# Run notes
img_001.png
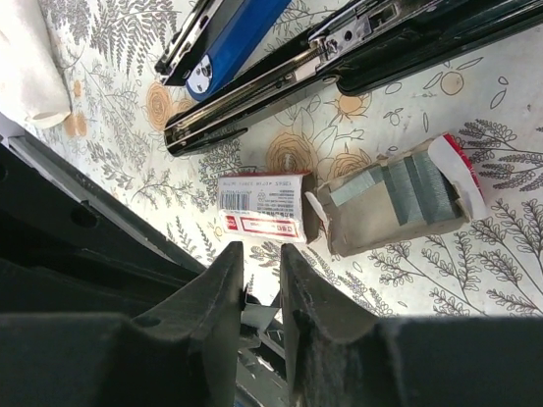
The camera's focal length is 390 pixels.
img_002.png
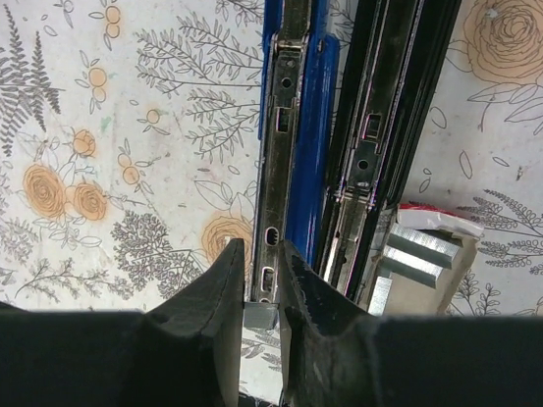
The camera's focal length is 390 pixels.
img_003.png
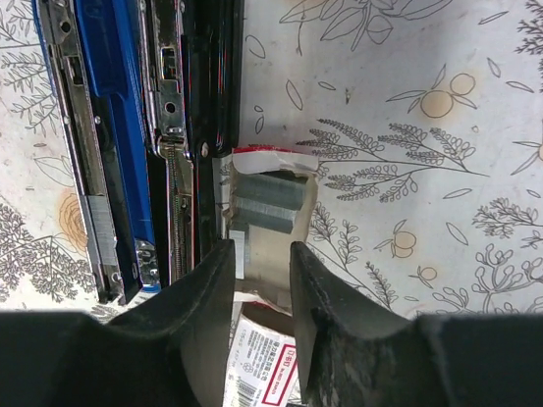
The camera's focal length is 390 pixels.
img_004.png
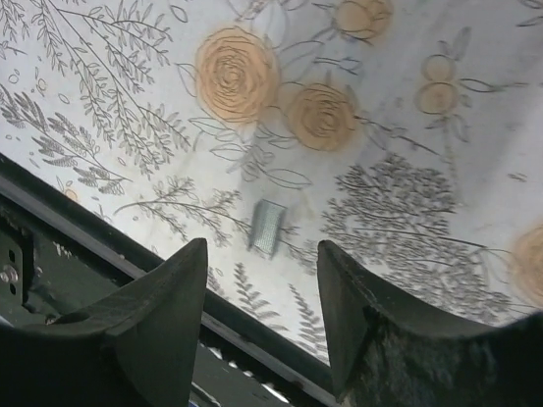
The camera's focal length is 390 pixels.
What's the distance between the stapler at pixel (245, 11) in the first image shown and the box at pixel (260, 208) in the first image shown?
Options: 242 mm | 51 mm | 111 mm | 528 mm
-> 111 mm
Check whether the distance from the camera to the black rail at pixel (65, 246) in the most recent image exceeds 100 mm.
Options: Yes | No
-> Yes
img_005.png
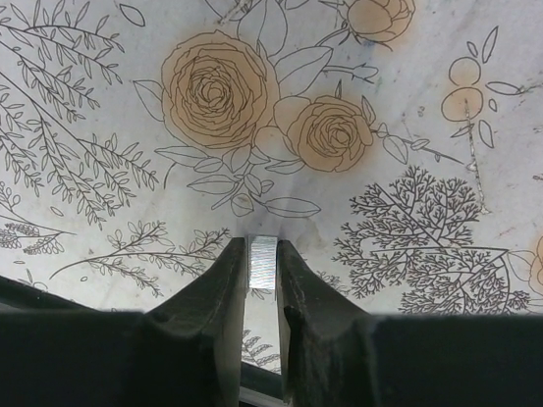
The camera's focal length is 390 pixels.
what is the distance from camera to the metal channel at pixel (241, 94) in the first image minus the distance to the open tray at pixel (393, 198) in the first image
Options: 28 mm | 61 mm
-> 28 mm
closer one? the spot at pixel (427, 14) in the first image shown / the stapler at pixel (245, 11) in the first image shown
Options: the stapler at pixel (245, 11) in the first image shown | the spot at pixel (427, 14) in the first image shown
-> the spot at pixel (427, 14) in the first image shown
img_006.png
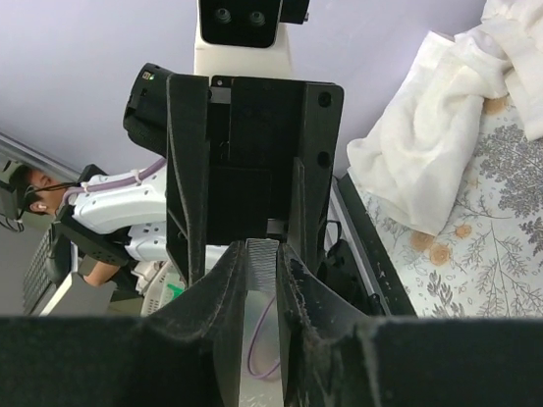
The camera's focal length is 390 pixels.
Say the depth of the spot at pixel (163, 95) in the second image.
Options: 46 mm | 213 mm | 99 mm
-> 213 mm
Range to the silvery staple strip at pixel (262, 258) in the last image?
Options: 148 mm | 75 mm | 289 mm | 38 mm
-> 148 mm
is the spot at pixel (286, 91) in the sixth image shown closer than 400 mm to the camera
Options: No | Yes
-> Yes
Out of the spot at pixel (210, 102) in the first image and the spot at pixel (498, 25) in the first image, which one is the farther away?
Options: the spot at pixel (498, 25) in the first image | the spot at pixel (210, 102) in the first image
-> the spot at pixel (210, 102) in the first image
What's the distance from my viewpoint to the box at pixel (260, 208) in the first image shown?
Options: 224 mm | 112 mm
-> 224 mm
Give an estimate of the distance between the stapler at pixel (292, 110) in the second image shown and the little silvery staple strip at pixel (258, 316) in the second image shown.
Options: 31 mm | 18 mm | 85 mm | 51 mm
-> 85 mm
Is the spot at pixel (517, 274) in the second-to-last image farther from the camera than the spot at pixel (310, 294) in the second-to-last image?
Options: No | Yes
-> Yes
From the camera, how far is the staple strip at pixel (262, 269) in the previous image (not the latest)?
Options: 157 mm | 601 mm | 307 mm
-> 157 mm
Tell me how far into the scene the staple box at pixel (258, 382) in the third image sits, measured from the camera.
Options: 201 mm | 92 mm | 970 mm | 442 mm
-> 201 mm
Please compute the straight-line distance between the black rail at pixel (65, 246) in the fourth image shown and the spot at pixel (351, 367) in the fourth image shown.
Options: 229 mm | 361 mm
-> 229 mm
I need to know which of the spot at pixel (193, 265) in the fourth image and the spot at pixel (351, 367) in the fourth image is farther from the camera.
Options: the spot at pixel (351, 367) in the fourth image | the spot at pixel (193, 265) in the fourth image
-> the spot at pixel (193, 265) in the fourth image
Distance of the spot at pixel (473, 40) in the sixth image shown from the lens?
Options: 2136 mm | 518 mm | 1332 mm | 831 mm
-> 518 mm
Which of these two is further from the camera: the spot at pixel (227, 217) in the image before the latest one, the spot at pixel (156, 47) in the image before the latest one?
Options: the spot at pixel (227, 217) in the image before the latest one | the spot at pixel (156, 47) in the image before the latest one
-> the spot at pixel (227, 217) in the image before the latest one
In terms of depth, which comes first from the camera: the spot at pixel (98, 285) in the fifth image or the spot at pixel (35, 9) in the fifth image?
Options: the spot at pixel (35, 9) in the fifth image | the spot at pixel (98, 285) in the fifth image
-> the spot at pixel (35, 9) in the fifth image
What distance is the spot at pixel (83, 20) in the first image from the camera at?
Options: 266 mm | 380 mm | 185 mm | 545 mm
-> 380 mm
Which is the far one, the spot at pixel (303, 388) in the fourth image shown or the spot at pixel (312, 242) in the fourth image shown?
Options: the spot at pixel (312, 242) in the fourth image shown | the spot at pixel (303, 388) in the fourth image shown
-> the spot at pixel (303, 388) in the fourth image shown
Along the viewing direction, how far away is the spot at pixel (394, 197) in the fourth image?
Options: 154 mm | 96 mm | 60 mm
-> 154 mm
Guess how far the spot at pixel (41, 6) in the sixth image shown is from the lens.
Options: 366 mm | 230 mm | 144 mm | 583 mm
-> 583 mm
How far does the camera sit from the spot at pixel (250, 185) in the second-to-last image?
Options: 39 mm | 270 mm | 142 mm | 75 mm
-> 142 mm
